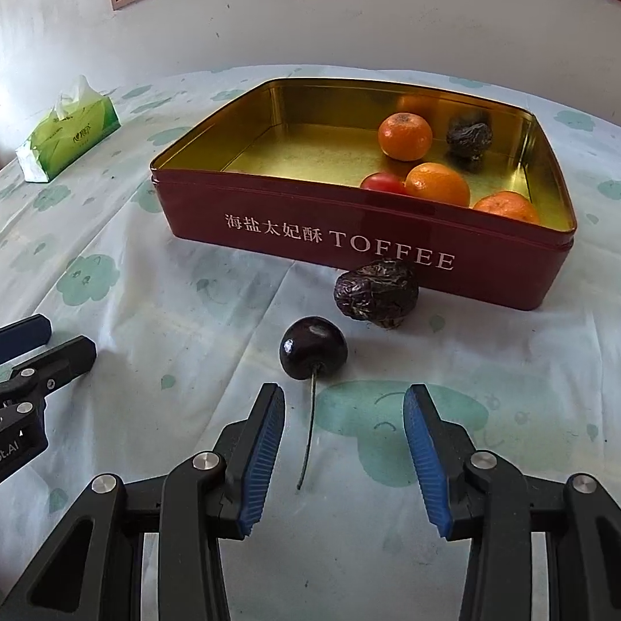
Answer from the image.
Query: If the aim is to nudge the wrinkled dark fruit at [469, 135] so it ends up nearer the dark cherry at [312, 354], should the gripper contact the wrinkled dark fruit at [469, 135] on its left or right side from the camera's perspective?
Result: Right.
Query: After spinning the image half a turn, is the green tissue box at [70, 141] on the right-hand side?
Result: Yes.
